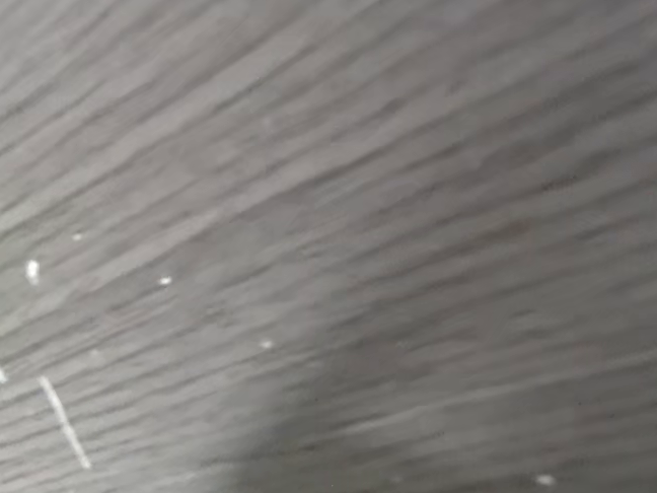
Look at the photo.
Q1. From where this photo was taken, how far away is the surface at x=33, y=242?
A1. The depth is 0.107 m.

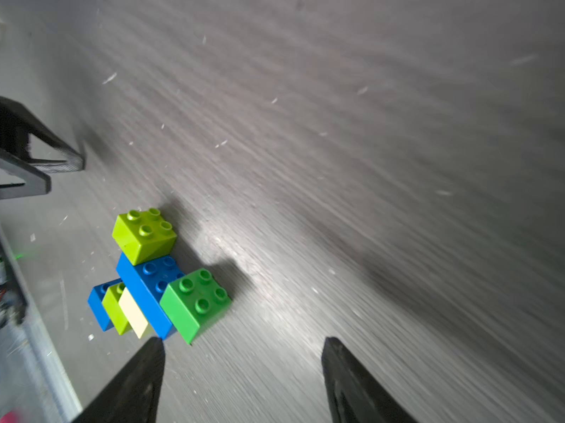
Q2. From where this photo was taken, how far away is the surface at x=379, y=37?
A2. The depth is 0.112 m.

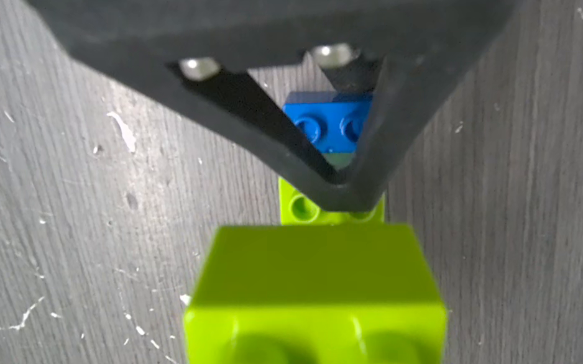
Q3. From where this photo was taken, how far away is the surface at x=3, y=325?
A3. The depth is 0.208 m.

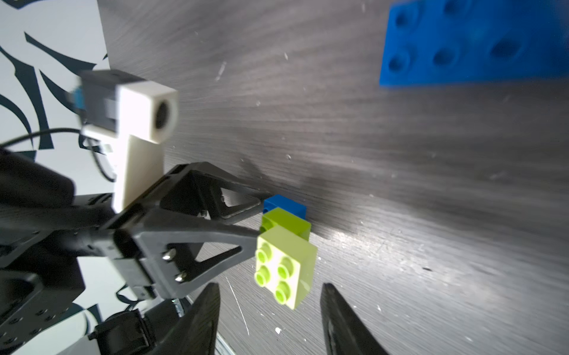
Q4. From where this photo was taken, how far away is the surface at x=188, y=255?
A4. The depth is 0.148 m.

